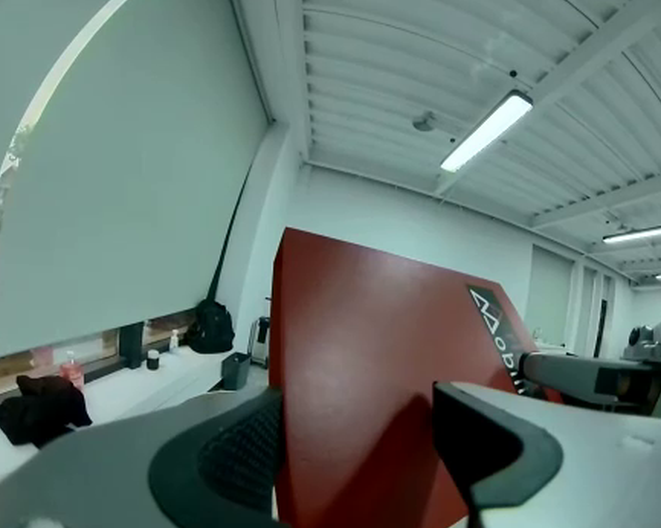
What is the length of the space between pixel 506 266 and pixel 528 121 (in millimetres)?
2481

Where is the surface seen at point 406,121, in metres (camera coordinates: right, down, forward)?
(0.747, -1.486, 2.086)

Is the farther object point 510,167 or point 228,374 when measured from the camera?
point 510,167

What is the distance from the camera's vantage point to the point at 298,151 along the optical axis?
2.779 metres

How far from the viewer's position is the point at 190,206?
137.4cm

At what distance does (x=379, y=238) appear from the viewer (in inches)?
121.46

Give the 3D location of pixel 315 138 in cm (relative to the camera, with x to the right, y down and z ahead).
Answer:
(-22.5, -163.5, 282.2)

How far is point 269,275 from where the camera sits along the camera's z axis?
2.776 m

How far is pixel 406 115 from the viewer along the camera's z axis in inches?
78.75

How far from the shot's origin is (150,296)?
1.150 meters

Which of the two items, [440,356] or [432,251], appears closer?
[440,356]

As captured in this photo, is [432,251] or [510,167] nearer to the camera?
[510,167]

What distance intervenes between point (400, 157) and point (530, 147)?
5.066 feet

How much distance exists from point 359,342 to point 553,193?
3754 millimetres

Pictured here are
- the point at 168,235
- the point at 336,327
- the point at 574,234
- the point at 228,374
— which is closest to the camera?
the point at 336,327

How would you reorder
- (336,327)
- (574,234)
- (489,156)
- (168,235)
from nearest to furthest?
(336,327), (168,235), (489,156), (574,234)

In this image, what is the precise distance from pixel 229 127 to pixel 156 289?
3.951 ft

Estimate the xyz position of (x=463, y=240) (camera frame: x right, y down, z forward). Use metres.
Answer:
(1.978, -0.376, 3.099)

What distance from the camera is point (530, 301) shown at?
312.9 centimetres

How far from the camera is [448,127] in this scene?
1960 mm

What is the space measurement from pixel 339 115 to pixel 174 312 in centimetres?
240.1

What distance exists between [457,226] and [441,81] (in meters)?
2.150

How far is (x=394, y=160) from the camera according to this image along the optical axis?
2875 millimetres
